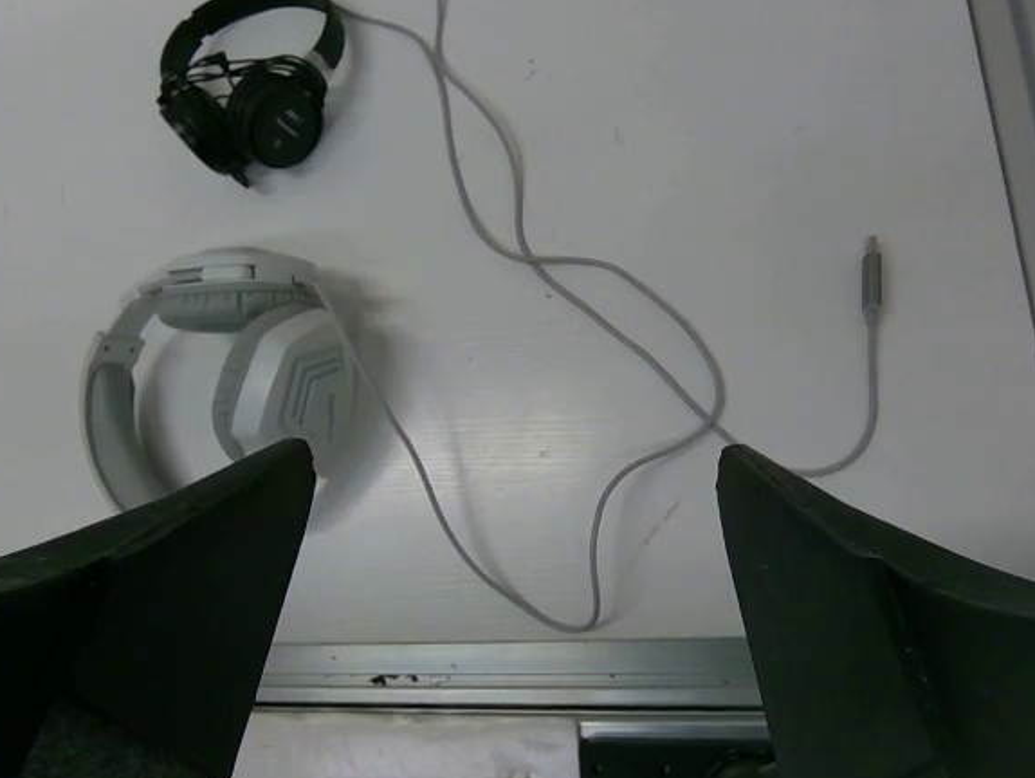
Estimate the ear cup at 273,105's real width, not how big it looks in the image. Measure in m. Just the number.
0.066
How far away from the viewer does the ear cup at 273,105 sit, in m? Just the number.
0.510
